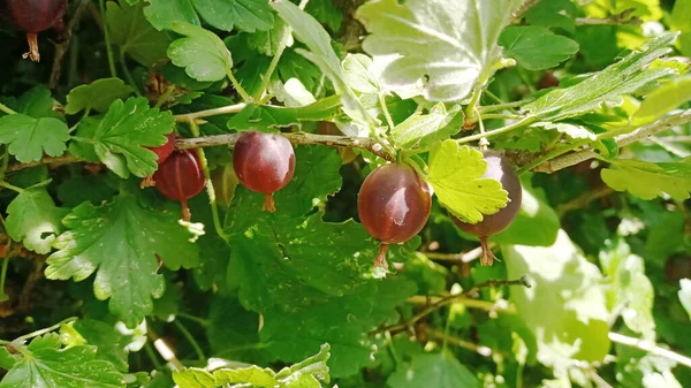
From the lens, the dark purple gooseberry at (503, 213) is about 23.4cm away.
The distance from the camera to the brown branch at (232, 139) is 25.2cm.
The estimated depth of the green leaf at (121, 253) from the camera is 26.5cm.
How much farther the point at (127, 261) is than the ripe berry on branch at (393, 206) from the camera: 4.1cm.
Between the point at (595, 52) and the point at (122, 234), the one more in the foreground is the point at (122, 234).
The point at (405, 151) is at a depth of 22.7cm.
